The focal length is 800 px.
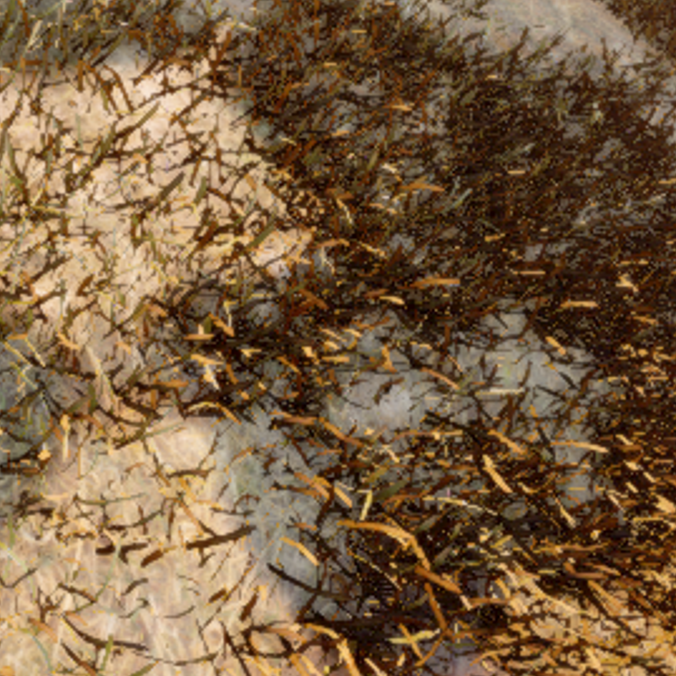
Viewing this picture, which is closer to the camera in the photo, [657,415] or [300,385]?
[300,385]

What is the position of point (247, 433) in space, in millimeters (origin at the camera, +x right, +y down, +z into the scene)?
(-490, 463, 4277)

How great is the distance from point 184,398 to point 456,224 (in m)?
2.60

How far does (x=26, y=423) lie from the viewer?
11.9 feet

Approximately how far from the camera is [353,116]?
16.9 feet

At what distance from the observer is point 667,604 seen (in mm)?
6111

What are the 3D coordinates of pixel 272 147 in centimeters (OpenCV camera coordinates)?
(-40, -115, 471)

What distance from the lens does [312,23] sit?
5305 millimetres

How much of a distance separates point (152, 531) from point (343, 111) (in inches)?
125

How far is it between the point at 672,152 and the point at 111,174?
208 inches

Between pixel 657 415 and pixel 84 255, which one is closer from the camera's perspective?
pixel 84 255

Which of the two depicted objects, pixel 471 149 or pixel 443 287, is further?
pixel 471 149

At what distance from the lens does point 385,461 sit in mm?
4832

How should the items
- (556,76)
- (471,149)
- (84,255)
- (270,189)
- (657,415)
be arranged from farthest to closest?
(556,76), (657,415), (471,149), (270,189), (84,255)

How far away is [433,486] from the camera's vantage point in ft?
15.9

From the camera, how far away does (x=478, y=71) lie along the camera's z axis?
21.7 feet

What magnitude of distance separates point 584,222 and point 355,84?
7.87 feet

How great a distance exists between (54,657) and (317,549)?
1360 millimetres

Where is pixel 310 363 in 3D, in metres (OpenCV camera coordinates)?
(-0.17, 0.11, 4.43)

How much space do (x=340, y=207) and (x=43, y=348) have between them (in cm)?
201

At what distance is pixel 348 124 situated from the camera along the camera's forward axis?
560 centimetres

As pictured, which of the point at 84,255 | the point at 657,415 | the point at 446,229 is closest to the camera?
the point at 84,255

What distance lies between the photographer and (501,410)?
18.4 ft
